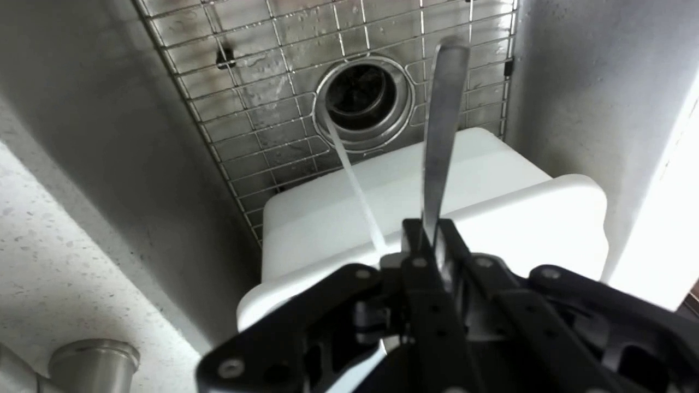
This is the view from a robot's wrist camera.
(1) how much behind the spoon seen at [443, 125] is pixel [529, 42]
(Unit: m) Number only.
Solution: 0.298
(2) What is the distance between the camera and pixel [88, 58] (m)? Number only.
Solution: 0.265
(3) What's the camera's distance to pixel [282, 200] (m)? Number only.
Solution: 0.472
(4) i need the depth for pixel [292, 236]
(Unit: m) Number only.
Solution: 0.411
